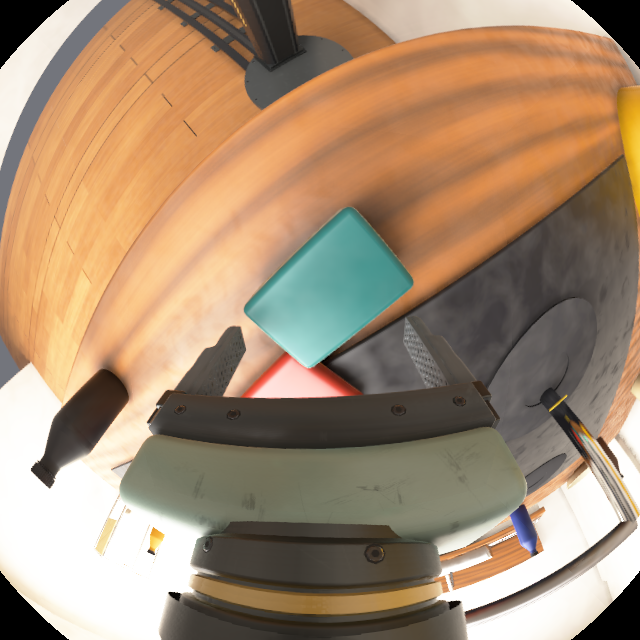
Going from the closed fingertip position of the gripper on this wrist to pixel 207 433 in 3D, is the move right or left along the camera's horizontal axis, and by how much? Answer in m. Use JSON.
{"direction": "left", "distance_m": 0.035}

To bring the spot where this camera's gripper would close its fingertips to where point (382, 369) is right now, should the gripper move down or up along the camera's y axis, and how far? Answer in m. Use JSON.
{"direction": "down", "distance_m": 0.039}

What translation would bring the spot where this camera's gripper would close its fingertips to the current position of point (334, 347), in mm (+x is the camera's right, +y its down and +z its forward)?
(8, 10, 11)

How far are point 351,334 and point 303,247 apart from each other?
0.222 ft

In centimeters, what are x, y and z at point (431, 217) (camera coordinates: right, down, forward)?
(9.5, -8.7, 18.1)

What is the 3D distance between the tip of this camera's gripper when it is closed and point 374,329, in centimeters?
8.0

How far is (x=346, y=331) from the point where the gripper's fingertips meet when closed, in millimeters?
17

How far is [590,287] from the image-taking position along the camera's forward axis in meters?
0.183

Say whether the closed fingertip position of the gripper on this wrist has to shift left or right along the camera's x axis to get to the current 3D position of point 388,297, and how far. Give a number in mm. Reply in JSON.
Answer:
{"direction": "right", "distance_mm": 43}

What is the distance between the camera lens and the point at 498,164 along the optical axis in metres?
0.153

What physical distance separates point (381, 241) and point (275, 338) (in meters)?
0.098

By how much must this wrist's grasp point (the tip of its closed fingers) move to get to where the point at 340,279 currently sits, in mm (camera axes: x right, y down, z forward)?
(11, -35, -11)

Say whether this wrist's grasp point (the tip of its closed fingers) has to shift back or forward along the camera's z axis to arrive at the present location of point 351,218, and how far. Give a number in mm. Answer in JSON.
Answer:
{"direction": "back", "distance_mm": 27}

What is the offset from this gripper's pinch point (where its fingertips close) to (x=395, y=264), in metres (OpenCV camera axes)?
(0.046, -0.045, -0.015)

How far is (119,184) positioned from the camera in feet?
2.952

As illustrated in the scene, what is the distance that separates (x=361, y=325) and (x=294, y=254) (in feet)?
0.215

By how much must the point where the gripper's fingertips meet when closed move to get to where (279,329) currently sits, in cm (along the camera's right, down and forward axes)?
(-3.0, -0.3, 0.5)

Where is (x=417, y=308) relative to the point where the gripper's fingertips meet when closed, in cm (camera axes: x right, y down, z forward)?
(8.5, -2.0, 4.3)

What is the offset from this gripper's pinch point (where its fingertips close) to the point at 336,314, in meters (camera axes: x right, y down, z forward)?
(0.009, -0.013, 0.000)

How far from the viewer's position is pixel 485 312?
0.205 meters
